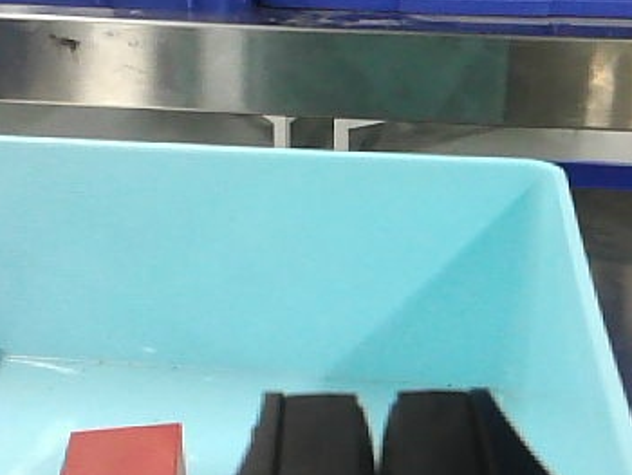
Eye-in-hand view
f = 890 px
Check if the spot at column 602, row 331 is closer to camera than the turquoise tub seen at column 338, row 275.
yep
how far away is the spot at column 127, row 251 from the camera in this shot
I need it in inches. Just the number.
14.6
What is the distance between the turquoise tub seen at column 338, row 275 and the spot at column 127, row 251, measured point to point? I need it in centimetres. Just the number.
8.7
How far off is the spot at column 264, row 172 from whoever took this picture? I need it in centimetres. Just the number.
34.9
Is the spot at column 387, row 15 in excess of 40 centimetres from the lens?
yep
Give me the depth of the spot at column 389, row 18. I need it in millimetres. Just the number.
611
